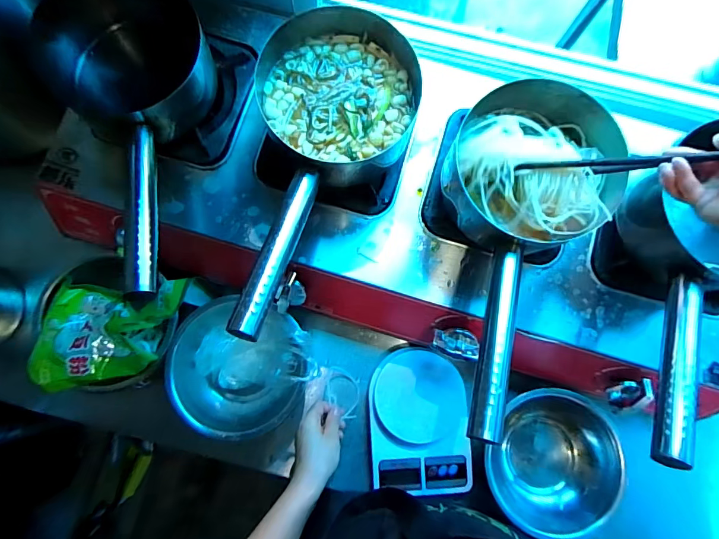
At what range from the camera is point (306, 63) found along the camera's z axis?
0.488m

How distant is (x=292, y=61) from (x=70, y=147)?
1.000 ft

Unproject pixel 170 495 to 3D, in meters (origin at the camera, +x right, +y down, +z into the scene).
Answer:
(-0.574, 0.686, 1.234)

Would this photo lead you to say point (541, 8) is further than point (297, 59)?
Yes

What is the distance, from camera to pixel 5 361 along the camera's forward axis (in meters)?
0.596

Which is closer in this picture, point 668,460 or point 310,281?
point 668,460

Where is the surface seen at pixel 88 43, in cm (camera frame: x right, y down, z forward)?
(-32.9, -27.4, 49.0)

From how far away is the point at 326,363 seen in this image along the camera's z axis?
0.603 m

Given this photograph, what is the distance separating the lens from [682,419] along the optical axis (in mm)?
379

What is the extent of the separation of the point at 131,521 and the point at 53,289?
988 millimetres

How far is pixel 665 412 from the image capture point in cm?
38.7

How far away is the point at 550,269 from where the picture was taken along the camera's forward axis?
533 millimetres

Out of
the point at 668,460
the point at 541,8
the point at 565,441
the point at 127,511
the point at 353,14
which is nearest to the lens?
the point at 668,460

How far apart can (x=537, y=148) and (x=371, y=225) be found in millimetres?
208

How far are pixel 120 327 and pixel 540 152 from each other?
1.783 ft

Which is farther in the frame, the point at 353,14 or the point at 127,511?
the point at 127,511

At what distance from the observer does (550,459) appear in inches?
23.57

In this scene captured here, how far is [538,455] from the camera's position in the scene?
1.974 ft

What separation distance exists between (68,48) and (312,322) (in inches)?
17.90

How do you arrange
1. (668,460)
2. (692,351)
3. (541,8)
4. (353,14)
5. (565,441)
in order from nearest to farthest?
(668,460) → (692,351) → (353,14) → (565,441) → (541,8)

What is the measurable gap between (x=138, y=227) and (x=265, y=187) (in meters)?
0.176

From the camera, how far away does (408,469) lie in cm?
57.6

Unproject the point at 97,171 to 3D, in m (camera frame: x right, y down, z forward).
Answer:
(-0.349, -0.130, 0.539)
